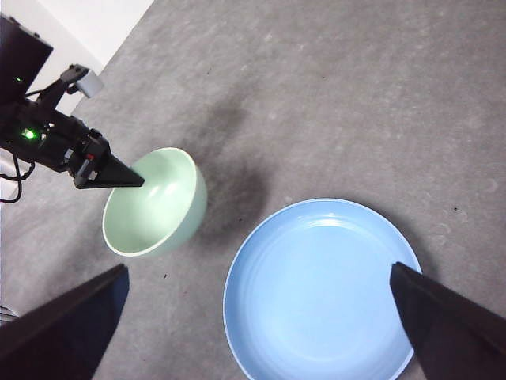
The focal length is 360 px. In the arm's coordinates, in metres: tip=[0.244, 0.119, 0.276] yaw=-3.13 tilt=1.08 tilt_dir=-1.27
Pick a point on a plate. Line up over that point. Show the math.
Plate: at (316, 292)
Going straight down, the gripper lands: below the image
Offset right in the image ≈ -0.056 m
Offset up in the image ≈ 0.082 m
Image right, in the arm's axes = (cos(yaw), sin(yaw)) = (cos(-3.13), sin(-3.13)) = (-1.000, -0.012)
Image up, in the arm's axes = (-sin(yaw), cos(yaw)) = (0.012, -1.000)
Move = offset right × image right + offset up × image up = -0.056 × (-1.000, -0.012) + 0.082 × (0.012, -1.000) = (0.057, -0.081) m
Target = tip + move = (0.244, 0.119) + (0.057, -0.081) = (0.301, 0.038) m
Length of the move = √(0.057² + (-0.081)²) = 0.099 m
Lined up before the move (within 0.02 m)? 0.099 ≥ 0.02, so no
